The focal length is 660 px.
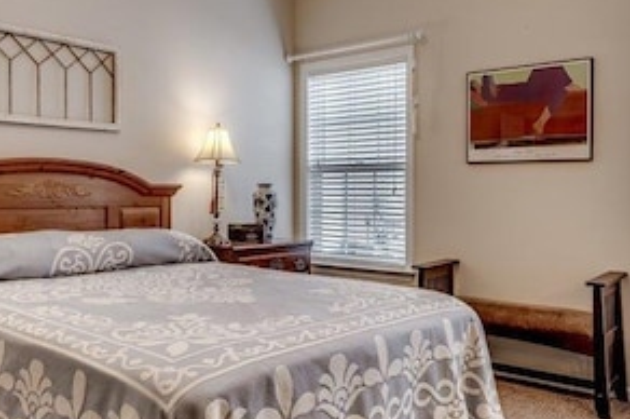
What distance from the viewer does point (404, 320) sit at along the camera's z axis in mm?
2176

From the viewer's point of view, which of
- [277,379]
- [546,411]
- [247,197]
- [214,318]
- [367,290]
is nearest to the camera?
[277,379]

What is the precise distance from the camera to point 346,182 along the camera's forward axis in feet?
15.2

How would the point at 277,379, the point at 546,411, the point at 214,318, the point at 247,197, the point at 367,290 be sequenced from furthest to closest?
1. the point at 247,197
2. the point at 546,411
3. the point at 367,290
4. the point at 214,318
5. the point at 277,379

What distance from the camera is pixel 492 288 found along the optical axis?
3930 millimetres

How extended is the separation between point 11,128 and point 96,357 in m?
1.95

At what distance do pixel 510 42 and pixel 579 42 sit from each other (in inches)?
15.2

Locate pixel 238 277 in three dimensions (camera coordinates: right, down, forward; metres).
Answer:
(-0.34, 0.29, 2.86)

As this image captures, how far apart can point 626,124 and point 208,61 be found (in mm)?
2431

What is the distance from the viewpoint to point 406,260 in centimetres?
432

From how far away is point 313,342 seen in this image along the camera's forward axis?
1.85 meters

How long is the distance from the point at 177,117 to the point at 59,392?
2523 millimetres

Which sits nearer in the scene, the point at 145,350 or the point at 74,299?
the point at 145,350

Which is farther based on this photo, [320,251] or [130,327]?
[320,251]

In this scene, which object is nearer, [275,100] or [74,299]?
[74,299]

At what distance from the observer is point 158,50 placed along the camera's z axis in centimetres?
384

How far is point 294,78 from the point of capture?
4.81 m

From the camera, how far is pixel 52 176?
3252 millimetres

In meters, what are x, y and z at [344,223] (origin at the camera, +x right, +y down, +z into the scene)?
(0.19, 0.09, 4.65)

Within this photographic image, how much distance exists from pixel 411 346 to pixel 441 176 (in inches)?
84.2

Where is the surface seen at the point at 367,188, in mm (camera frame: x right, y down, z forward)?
(347, -149, 4506)

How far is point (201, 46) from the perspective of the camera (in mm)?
4095

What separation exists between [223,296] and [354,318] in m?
0.55
